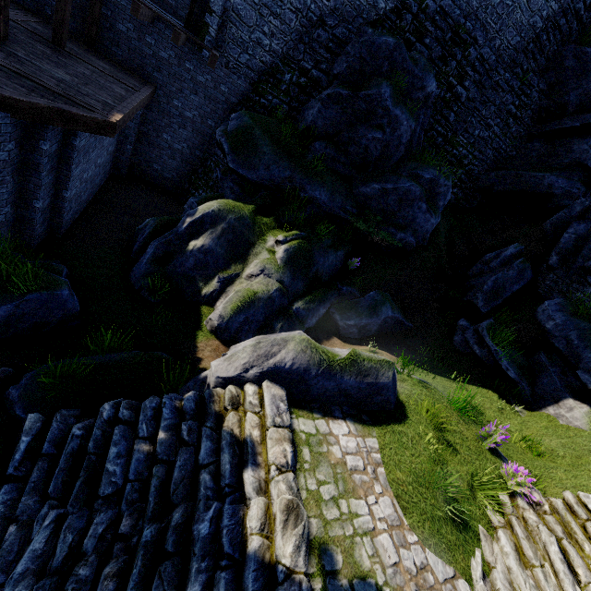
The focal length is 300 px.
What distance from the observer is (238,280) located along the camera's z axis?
30.9ft

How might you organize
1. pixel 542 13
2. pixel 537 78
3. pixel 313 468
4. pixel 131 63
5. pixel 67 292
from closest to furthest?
pixel 313 468 → pixel 67 292 → pixel 131 63 → pixel 542 13 → pixel 537 78

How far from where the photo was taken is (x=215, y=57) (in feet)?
32.2

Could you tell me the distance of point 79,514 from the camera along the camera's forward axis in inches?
152

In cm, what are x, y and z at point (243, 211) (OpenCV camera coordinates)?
(-167, -267, 944)

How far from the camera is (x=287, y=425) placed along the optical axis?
4.83m

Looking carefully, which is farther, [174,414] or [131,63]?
[131,63]

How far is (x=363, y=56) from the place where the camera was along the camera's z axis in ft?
36.9

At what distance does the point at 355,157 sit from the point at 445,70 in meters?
6.84

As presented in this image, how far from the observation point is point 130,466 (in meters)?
4.20

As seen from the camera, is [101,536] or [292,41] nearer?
[101,536]

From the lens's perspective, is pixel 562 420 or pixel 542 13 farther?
pixel 542 13

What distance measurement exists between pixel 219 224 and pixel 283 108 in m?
7.24

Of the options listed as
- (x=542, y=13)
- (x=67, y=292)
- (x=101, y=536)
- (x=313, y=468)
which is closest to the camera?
(x=101, y=536)

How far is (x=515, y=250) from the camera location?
551 inches

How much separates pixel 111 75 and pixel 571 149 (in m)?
21.4

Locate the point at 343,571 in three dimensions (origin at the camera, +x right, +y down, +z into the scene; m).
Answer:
(0.62, 3.51, 3.77)

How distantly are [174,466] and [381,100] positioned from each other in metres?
12.8

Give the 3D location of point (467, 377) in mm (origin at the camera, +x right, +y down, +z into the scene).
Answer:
(6006, 2850, 10305)

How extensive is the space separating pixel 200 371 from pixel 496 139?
1906 centimetres

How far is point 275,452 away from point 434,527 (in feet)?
9.87

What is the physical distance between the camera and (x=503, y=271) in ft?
43.2

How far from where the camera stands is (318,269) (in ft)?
34.7
